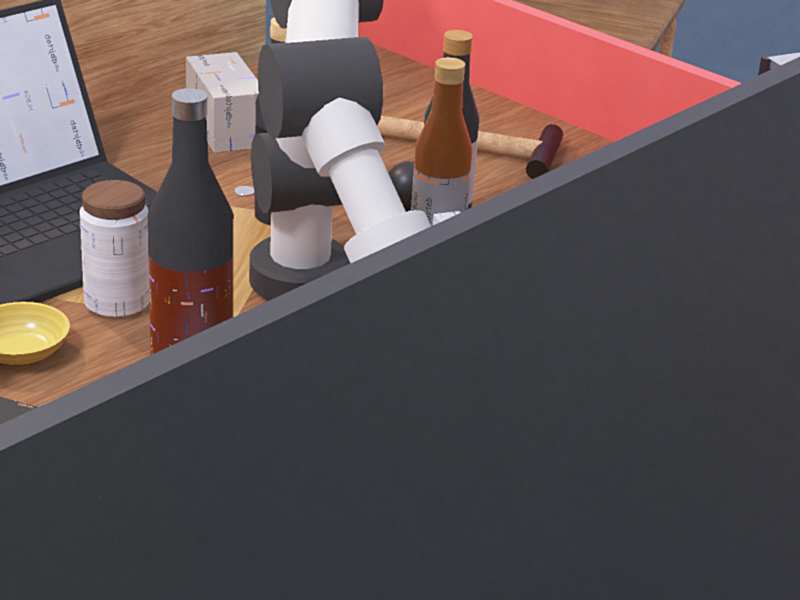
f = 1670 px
Tell which is farther away: the surface at <67, 172> or the bottle at <189, 235>.
(1) the bottle at <189, 235>
(2) the surface at <67, 172>
-> (2) the surface at <67, 172>
Tell me if the box at <225, 98> is farther away than the jar at <115, 248>.
(1) No
(2) Yes
-> (2) Yes
Based on this photo, what's the distance between the jar at <115, 248> and the bottle at <189, 235>?
(1) 0.10 m
(2) 0.21 m
-> (2) 0.21 m
